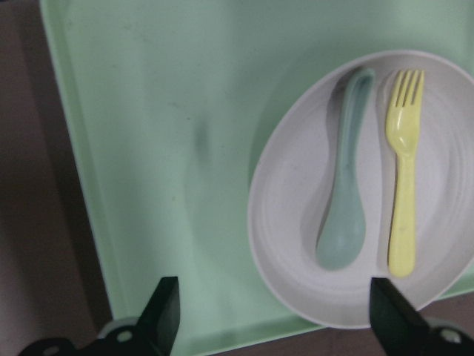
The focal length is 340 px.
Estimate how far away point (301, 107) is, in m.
0.229
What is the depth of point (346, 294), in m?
0.277
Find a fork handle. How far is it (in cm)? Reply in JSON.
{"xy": [402, 246], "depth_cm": 26.8}
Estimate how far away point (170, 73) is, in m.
0.222
